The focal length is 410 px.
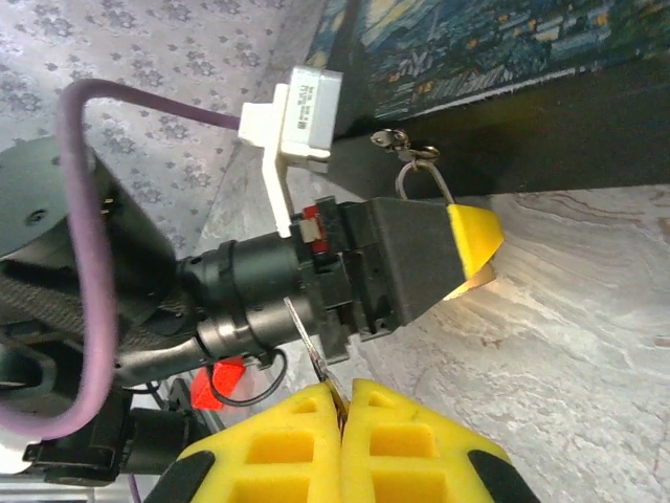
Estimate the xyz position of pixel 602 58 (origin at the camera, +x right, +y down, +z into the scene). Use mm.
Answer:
(75, -55, 115)

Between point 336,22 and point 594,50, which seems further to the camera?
point 336,22

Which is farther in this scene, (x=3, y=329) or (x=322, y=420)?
(x=3, y=329)

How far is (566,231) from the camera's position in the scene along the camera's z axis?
195 millimetres

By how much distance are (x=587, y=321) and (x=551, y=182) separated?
68 millimetres

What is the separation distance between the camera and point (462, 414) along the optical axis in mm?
206

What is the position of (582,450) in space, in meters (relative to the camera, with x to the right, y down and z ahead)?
(0.098, 0.079, 0.160)

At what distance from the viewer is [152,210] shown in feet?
2.235

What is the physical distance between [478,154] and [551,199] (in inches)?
1.87

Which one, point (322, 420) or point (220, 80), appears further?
point (220, 80)

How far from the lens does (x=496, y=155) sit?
0.621 feet

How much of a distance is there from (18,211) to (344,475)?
125 millimetres

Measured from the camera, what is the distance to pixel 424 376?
23.3cm

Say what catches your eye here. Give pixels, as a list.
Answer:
- thin key (310, 351)

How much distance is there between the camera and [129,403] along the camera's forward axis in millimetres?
399

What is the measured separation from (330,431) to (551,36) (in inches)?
5.42

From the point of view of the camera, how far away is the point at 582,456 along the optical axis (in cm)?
16.0

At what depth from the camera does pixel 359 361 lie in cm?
27.8
